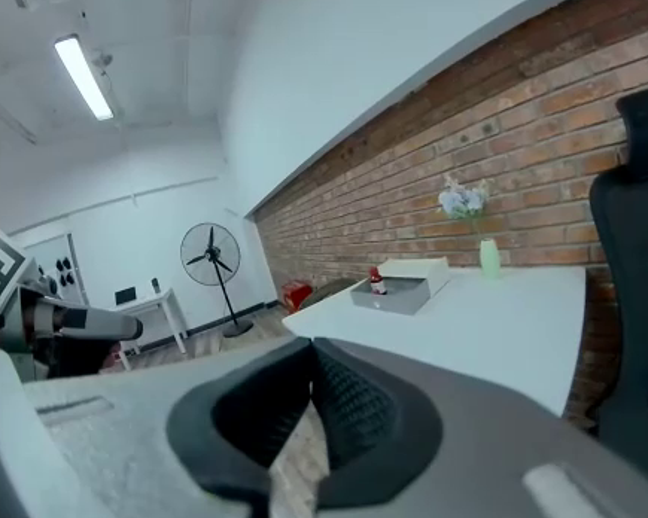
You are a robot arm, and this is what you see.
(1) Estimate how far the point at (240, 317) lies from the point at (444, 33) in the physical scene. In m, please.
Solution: 3.494 m
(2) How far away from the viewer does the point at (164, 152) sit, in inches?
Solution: 102.3 in
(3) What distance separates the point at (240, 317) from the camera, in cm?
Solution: 315.7 cm
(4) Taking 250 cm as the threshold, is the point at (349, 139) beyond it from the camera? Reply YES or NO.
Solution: NO
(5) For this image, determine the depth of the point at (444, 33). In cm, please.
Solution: 39.2 cm
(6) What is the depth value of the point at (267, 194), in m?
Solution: 1.925 m
